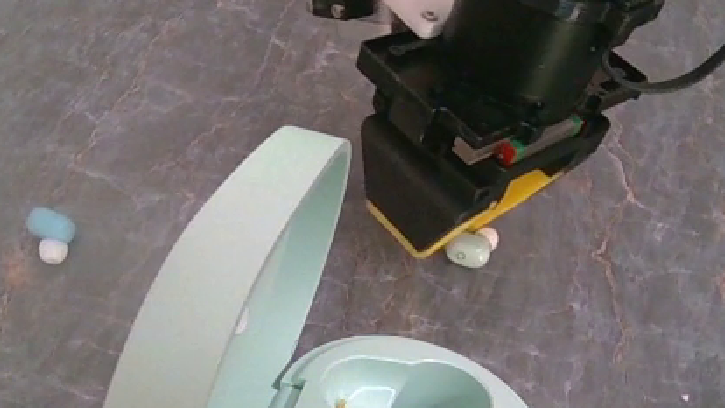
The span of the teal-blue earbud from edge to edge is 2.1 centimetres.
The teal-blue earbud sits 30.5 centimetres from the camera.
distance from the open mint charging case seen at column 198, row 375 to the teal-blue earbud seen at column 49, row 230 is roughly 27.7 centimetres
